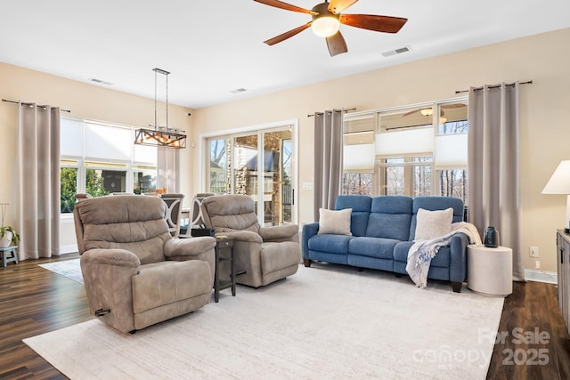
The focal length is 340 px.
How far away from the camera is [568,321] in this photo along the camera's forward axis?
227 cm

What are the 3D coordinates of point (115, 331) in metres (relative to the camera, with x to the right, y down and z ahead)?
(-1.29, 1.08, 2.56)

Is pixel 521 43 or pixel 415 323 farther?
pixel 521 43

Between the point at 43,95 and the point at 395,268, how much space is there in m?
6.08

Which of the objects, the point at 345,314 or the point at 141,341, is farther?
the point at 345,314

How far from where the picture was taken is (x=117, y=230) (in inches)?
117

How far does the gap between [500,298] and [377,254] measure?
1.30m

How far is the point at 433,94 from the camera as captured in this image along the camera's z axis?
4816 mm

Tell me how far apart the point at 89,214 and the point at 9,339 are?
1.02m

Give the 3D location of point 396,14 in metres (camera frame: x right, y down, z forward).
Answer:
(1.22, -1.91, 3.66)

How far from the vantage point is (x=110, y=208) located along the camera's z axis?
298 cm

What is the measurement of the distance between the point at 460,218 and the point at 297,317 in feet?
8.57

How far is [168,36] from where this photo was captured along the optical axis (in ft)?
13.8

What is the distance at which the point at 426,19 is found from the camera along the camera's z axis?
3.74m

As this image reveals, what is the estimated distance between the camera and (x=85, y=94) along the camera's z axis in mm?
6066

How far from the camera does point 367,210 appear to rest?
492cm

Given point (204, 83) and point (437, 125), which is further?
point (204, 83)

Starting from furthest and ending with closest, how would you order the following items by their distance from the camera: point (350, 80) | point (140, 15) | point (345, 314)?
point (350, 80) > point (140, 15) > point (345, 314)

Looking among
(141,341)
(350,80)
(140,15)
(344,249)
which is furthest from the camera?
(350,80)

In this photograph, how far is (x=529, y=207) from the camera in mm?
4117

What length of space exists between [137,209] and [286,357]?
194cm

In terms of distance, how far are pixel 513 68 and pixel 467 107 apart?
26.6 inches

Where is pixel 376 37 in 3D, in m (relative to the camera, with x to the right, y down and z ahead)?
(1.15, -1.91, 4.21)
